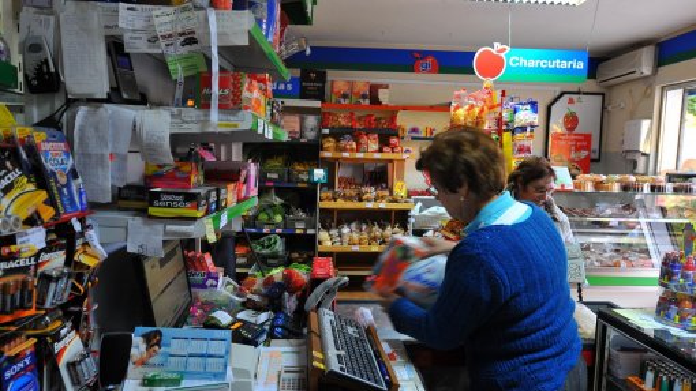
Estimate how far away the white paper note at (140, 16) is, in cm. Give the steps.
Endpoints: (119, 3), (162, 7)
Actual size ≈ 12.6 cm
Size in the image = √((162 − 119)² + (7 − 3)²) = 43 px
Focal length ≈ 470 px
Distance = focal length × actual size / size in the image = 470 × 12.6 / 43 = 137.7 cm
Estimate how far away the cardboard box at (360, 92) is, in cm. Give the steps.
Endpoints: (360, 81), (360, 103)
Actual size ≈ 31.7 cm
Size in the image = 103 − 81 = 22 px
Distance = focal length × actual size / size in the image = 470 × 31.7 / 22 = 677.2 cm
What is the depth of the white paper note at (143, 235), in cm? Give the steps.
Endpoints: (146, 219), (146, 256)
Actual size ≈ 11.5 cm
Size in the image = 256 − 219 = 37 px
Distance = focal length × actual size / size in the image = 470 × 11.5 / 37 = 146.1 cm
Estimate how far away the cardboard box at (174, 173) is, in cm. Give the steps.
Endpoints: (144, 175), (203, 175)
Actual size ≈ 19.8 cm
Size in the image = 203 − 144 = 59 px
Distance = focal length × actual size / size in the image = 470 × 19.8 / 59 = 157.7 cm
